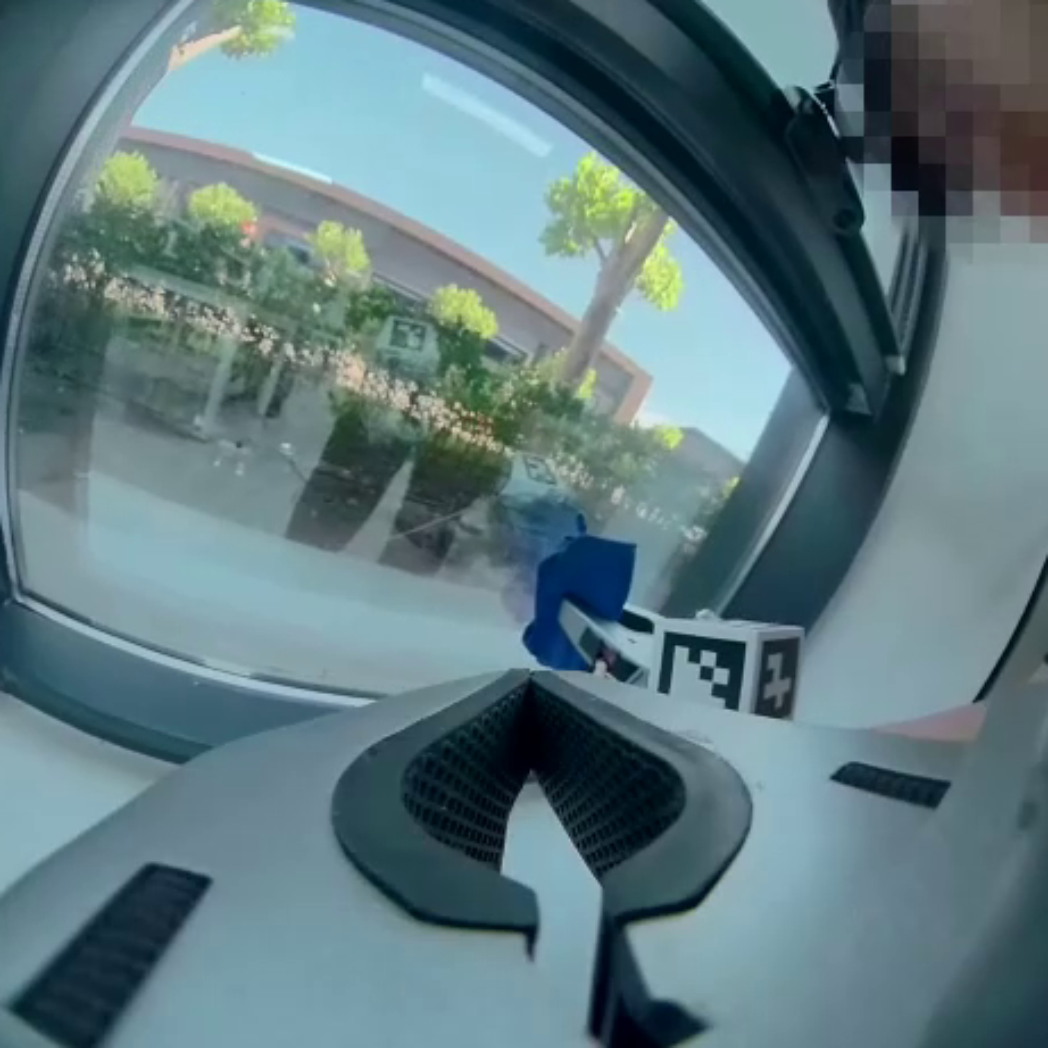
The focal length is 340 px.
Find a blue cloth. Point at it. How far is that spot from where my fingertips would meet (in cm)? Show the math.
Where the fingertips would meet: at (544, 663), depth ≈ 11.0 cm
Blue cloth: at (583, 599), depth ≈ 29.7 cm
Ahead = object depth − fingertip depth = 29.7 − 11.0 = 18.7 cm
Right of the fingertips ≈ 4.7 cm
Down from the fingertips ≈ 3.0 cm
Distance = √(ahead² + right² + down²) = √(18.7² + 4.7² + 3.0²) = 19.5 cm
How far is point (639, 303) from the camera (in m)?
0.298
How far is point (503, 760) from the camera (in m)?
0.087
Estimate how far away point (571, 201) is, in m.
0.235
